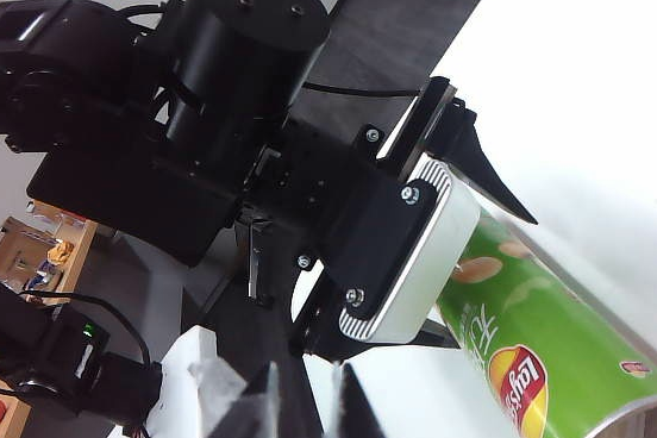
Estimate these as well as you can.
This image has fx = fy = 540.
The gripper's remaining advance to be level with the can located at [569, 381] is 2.9 in.
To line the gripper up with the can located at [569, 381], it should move 3.5 in to the right and 4.0 in down.
